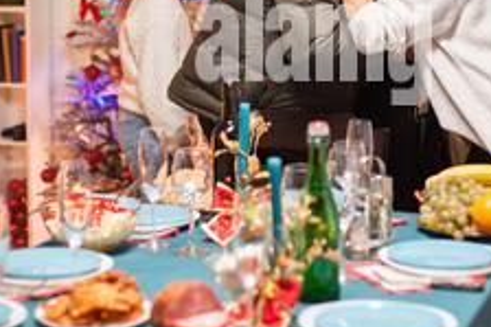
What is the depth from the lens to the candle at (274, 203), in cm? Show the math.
Edges: (274, 156), (275, 248)
Physical span parallel to the image plane ≈ 15.9 cm
Apparent span = √((275 - 274)² + (248 - 156)²) = 92 px
Focal length ≈ 1440 px
Distance = focal length × physical span / apparent span = 1440 × 15.9 / 92 = 248.9 cm
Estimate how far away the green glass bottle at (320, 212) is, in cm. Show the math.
Edges: (321, 120), (320, 302)
Physical span parallel to the image plane ≈ 32.4 cm
Apparent span = √((321 - 320)² + (302 - 120)²) = 182 px
Distance = focal length × physical span / apparent span = 1440 × 32.4 / 182 = 256.4 cm
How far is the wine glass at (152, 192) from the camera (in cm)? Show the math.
Edges: (150, 127), (150, 249)
Physical span parallel to the image plane ≈ 25.1 cm
Apparent span = 249 - 127 = 122 px
Distance = focal length × physical span / apparent span = 1440 × 25.1 / 122 = 296.3 cm
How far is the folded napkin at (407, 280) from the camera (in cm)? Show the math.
Edges: (346, 271), (482, 288)
Physical span parallel to the image plane ≈ 25.0 cm
Apparent span = √((482 - 346)² + (288 - 271)²) = 137 px
Distance = focal length × physical span / apparent span = 1440 × 25.0 / 137 = 262.8 cm
